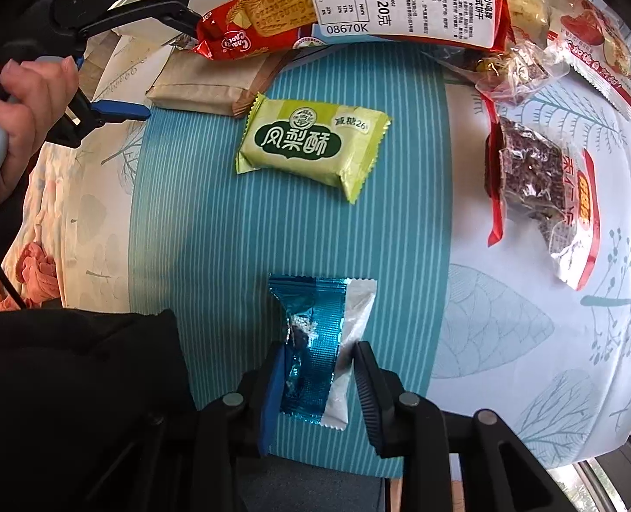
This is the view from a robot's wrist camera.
Operator: depth of the teal striped runner at column 196, row 223
In cm, please. Number only.
Robot: 15.8
Operator: Give me the depth of the green pineapple-cake packet at column 314, row 150. In cm, please. Number only.
Robot: 11.6
Operator: I need to know which of the table at column 514, row 349 and pixel column 129, row 101 is farther from the camera.
Robot: pixel column 129, row 101
Operator: How far off is pixel column 129, row 101 from the teal striped runner at column 196, row 223 in cm? Number only.
Robot: 19.1
Operator: Depth comparison between pixel column 137, row 153 and the small blue foil packet at column 319, row 327: which is farther?
Robot: pixel column 137, row 153
Operator: Which is further into the scene, pixel column 255, row 377 or pixel column 200, row 89?
Robot: pixel column 200, row 89
Operator: What's the range from the camera to pixel column 388, row 143 in cm? Number only.
Robot: 12.2
Operator: the depth at pixel column 330, row 366 in cm? Number only.
Robot: 11.1
